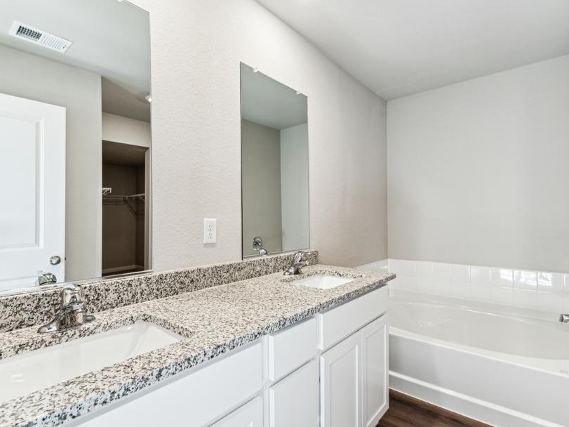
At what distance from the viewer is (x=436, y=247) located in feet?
9.96

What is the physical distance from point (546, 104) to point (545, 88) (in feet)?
0.40

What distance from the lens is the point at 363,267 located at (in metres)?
2.87

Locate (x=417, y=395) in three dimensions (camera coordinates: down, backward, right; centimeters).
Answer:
(120, -211, 87)

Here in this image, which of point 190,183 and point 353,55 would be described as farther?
point 353,55

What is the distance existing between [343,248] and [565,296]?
1667 millimetres

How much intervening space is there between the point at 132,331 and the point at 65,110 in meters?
0.76

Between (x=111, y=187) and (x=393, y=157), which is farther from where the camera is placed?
(x=393, y=157)

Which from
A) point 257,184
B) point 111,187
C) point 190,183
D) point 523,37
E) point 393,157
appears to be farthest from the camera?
point 393,157

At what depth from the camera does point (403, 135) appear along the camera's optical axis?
127 inches

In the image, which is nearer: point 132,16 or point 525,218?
point 132,16

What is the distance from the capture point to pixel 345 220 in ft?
8.53

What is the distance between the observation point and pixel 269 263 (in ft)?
5.91

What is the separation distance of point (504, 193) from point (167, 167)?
2718 millimetres

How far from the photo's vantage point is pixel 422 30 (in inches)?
82.8

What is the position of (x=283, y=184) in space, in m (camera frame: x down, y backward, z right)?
(-0.19, -2.01, -0.01)

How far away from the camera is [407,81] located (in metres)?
2.87

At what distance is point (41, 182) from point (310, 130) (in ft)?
5.38

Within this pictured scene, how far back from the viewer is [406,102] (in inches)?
126

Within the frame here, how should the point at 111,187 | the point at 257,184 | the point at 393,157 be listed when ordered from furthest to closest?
the point at 393,157 > the point at 257,184 > the point at 111,187

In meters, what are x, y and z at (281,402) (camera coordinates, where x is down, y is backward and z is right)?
(0.62, -1.03, -0.01)

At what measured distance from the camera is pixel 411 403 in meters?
2.06

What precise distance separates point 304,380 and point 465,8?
7.18ft
